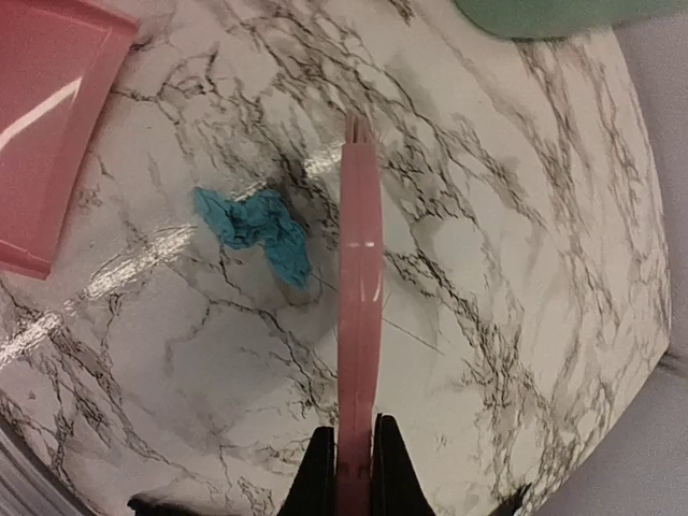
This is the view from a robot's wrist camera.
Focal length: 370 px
(1) What depth does the camera see the brush near [360, 301] at? (in millimeters) Reply in plain English.
Solution: The photo places the brush near [360, 301] at a depth of 79 millimeters.
(2) I want to know how far point [273, 226] is from the camera. (in millimeters) Reply in plain English.
Solution: The z-distance from the camera to point [273, 226] is 211 millimeters.
(3) I want to know how far point [376, 126] is from the camera. (in millimeters) Reply in plain English.
Solution: The estimated depth of point [376, 126] from the camera is 225 millimeters.
(4) How far into the scene is point [67, 495], counting from the camera? (in millimeters) Reply in plain English.
Solution: Point [67, 495] sits 183 millimeters from the camera.
(5) I'd like the distance from the camera to point [89, 371]. (in millimeters) Reply in plain English.
Solution: From the lens, point [89, 371] is about 184 millimeters away.
(6) What depth does the camera see point [238, 323] at? (in millimeters) Reply in plain English.
Solution: The scene depth at point [238, 323] is 211 millimeters.
(7) how far away is point [320, 27] from the camera in this shot
(in millimeters) Reply in plain English.
Solution: Relative to the camera, point [320, 27] sits at a depth of 205 millimeters.
(8) How far off is point [400, 226] from the brush near [360, 301]? (in millimeters) Reply in plain English.
Solution: From the brush near [360, 301] to point [400, 226] it is 165 millimeters.
